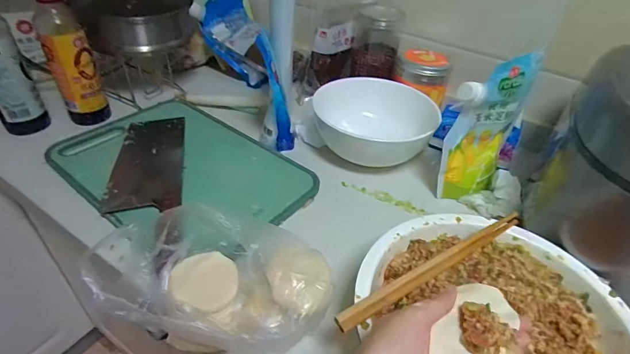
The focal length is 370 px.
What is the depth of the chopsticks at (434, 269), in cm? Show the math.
Endpoints: (338, 325), (517, 213)
Actual size ≈ 20.3 cm
Size in the image = √((517 − 338)² + (325 − 213)²) = 211 px
Distance from the camera = focal length × actual size / size in the image = 370 × 20.3 / 211 = 35.6 cm
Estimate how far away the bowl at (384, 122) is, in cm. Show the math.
Endpoints: (313, 118), (441, 118)
Actual size ≈ 22.0 cm
Size in the image = 441 − 313 = 128 px
Distance from the camera = focal length × actual size / size in the image = 370 × 22.0 / 128 = 63.6 cm
